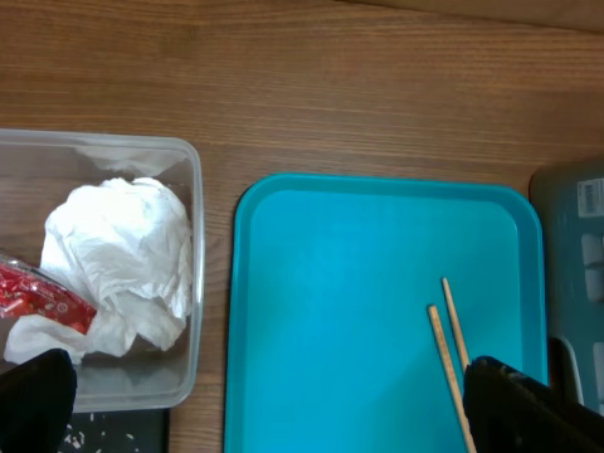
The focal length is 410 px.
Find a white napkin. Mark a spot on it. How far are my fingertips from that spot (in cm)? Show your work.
Where the fingertips would meet: at (267, 373), depth ≈ 9.5 cm
White napkin: at (117, 240), depth ≈ 34.7 cm
Forward = object depth − fingertip depth = 34.7 − 9.5 = 25.2 cm
Right of the fingertips ≈ -13.0 cm
Down from the fingertips ≈ -2.3 cm
Total distance = √(forward² + right² + down²) = √(25.2² + (-13.0)² + (-2.3)²) = 28.4 cm
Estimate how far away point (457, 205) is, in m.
0.415
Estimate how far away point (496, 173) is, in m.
0.431
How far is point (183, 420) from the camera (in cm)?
36.0
